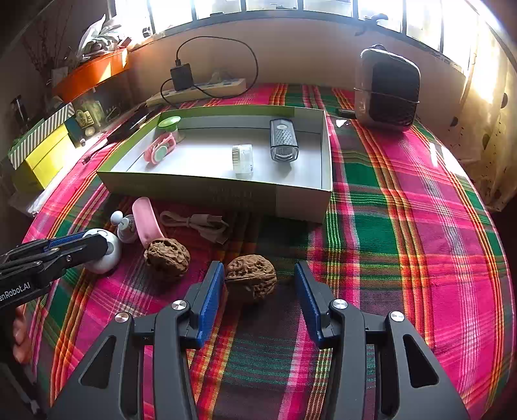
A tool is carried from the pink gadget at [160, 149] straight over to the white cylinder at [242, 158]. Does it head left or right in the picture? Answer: right
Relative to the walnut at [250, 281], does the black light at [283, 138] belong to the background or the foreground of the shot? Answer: the background
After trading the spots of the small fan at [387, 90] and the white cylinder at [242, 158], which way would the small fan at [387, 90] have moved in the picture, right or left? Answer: left
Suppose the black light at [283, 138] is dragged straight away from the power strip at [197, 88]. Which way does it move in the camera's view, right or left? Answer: right
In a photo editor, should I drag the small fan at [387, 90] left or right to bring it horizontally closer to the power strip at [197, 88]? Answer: left
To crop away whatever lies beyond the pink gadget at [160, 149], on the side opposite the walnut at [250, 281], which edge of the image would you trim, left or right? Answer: left
